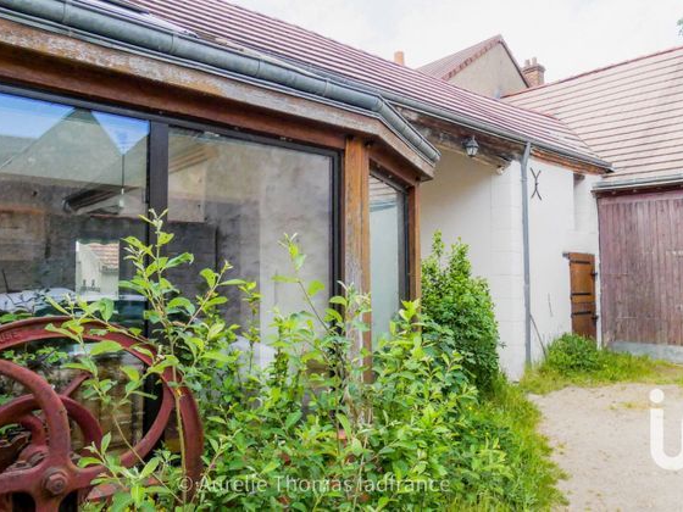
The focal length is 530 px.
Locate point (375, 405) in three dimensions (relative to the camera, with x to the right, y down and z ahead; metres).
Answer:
(0.15, 0.70, 2.49)

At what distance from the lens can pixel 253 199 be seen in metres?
2.90

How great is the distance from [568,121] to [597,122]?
2.02ft

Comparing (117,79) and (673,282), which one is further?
(673,282)

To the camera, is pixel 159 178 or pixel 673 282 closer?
pixel 159 178

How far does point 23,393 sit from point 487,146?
6.26 m

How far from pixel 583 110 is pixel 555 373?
6173 mm

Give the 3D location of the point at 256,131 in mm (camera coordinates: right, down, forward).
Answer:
(-448, -659, 2769)

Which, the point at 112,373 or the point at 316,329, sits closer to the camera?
the point at 112,373

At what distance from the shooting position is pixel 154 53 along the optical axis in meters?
2.23

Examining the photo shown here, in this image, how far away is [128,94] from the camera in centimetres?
229

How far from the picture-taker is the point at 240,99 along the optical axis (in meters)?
2.52

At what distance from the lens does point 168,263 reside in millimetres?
1897

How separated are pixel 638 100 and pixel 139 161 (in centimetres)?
1026

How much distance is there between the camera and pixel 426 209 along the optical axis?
8033mm

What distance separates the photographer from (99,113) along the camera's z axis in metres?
2.26

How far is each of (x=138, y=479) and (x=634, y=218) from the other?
28.7 feet

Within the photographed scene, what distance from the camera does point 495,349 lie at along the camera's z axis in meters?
6.43

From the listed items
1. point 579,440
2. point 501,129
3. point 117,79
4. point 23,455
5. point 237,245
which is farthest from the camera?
point 501,129

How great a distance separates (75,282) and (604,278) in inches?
337

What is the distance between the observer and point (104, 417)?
7.44 ft

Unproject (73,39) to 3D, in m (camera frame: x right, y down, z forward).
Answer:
(-1.05, -0.85, 2.03)

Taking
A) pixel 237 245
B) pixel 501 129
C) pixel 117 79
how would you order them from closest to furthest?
pixel 117 79, pixel 237 245, pixel 501 129
